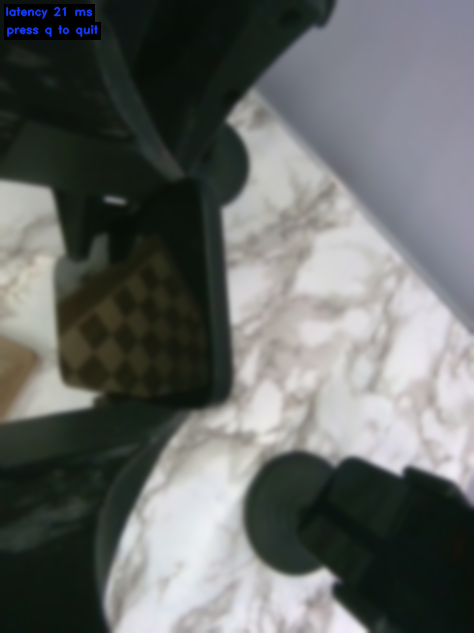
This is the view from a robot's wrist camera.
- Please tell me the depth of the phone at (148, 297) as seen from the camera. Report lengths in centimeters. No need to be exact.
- 13 cm
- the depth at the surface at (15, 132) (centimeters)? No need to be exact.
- 9 cm
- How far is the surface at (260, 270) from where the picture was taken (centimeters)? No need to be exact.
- 42 cm
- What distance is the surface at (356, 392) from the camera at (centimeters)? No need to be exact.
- 43 cm
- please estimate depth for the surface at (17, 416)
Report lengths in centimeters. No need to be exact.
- 33 cm
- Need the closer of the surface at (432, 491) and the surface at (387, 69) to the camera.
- The surface at (432, 491)
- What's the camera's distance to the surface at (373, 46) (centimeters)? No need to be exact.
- 39 cm
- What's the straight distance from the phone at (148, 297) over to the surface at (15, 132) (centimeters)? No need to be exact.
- 6 cm
